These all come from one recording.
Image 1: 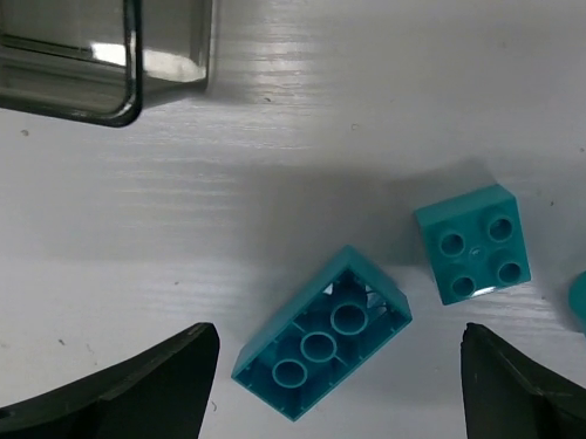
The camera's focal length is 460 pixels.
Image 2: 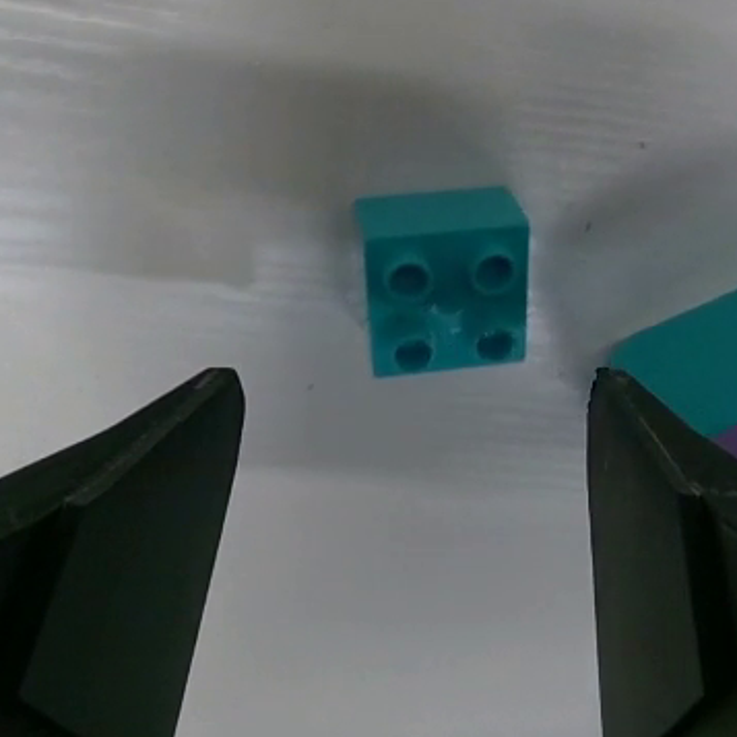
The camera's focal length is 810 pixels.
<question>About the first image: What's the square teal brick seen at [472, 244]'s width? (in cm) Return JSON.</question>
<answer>{"result_cm": 3.2}</answer>
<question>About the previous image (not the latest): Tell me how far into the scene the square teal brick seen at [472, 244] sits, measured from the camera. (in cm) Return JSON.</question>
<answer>{"result_cm": 15.4}</answer>
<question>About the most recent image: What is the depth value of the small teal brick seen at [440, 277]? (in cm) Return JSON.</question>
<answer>{"result_cm": 15.4}</answer>
